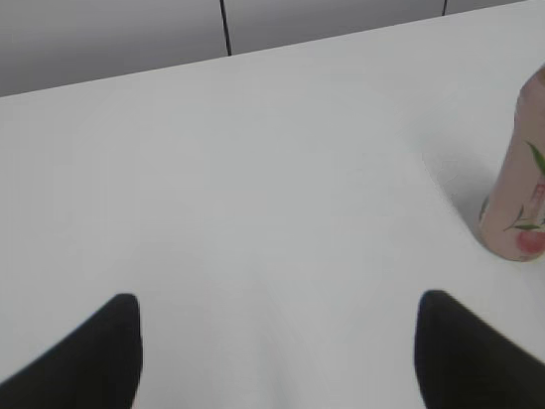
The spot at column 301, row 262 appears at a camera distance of 42 cm.
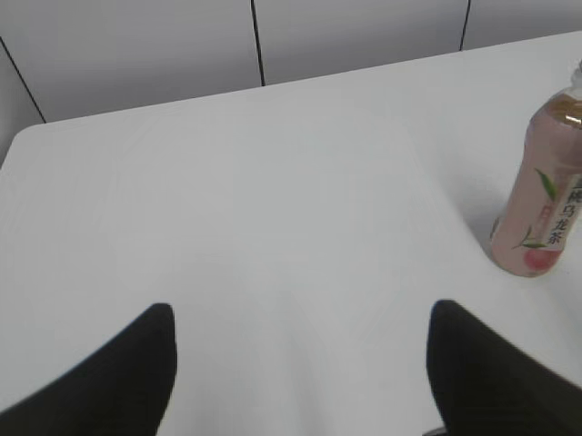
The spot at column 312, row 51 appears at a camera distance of 72 cm.
